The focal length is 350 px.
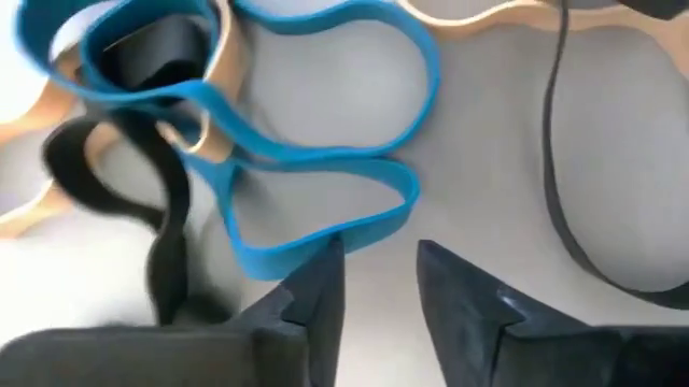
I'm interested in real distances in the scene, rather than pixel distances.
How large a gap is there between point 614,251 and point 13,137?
245 millimetres

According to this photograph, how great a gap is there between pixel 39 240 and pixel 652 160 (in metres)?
0.246

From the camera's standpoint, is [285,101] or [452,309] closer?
[452,309]

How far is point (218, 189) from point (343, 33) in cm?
7.6

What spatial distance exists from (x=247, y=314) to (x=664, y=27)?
0.159m

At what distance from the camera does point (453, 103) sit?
5.11 inches

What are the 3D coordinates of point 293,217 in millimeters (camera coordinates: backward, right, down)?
(-138, -21, 8)

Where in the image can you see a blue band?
(323, 226)

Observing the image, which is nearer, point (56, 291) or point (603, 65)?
point (603, 65)

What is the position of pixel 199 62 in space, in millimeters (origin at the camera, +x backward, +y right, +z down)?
(-122, -52, -47)

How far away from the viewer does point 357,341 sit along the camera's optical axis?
5.47 inches

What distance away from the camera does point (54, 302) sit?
14.9cm

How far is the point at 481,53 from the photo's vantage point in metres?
0.128

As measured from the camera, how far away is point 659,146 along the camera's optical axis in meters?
0.125

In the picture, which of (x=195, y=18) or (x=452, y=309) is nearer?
(x=452, y=309)

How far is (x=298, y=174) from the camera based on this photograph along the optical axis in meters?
0.136

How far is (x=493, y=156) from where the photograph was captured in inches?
5.12

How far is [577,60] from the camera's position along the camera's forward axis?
125 millimetres
